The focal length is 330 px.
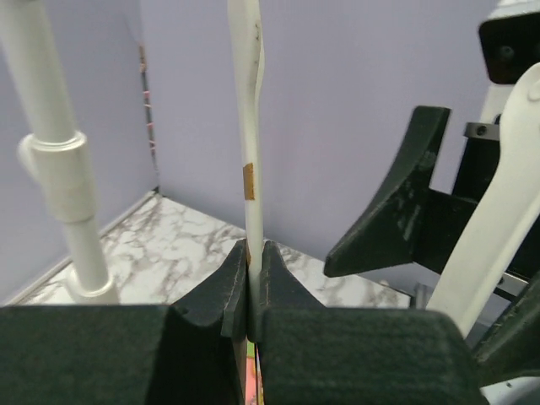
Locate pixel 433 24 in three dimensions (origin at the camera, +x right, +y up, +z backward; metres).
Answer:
(0.246, 0.279, -0.501)

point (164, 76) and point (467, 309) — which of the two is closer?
point (467, 309)

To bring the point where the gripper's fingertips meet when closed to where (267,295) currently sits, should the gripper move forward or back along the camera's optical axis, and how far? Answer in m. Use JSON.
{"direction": "back", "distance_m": 0.063}

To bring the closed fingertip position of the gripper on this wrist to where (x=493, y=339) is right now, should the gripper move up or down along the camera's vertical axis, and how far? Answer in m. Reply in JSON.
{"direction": "down", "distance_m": 0.028}

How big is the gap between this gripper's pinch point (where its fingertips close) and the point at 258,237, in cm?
3.8

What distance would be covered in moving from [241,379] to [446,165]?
0.625m

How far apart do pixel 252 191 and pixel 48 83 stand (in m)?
0.170

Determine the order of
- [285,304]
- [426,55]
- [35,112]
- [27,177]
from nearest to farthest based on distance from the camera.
[285,304] < [35,112] < [426,55] < [27,177]

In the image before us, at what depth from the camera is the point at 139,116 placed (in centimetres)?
81.2

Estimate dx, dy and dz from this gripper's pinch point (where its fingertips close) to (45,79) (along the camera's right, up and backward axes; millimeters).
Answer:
(-126, 93, -42)

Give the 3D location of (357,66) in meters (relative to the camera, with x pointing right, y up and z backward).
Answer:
(0.148, 0.246, -0.577)

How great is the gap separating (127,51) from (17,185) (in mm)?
352

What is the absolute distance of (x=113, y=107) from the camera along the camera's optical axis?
72.3 centimetres

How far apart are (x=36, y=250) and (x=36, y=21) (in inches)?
24.68

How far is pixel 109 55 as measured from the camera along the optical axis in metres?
0.667

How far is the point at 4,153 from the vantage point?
544 millimetres

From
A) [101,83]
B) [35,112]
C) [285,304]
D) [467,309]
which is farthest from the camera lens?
[101,83]

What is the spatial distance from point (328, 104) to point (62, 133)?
1.674 feet

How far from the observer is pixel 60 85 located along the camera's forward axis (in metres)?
0.201

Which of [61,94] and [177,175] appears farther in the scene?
[177,175]

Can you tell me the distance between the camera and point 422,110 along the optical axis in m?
0.207

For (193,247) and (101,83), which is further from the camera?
(193,247)

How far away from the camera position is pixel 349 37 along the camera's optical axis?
55.7cm

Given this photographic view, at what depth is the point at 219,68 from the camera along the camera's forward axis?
0.688 m

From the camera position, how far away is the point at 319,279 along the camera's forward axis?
769 millimetres

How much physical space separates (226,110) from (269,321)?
74.7 cm

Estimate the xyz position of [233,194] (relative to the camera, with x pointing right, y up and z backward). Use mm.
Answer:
(-104, 32, -873)
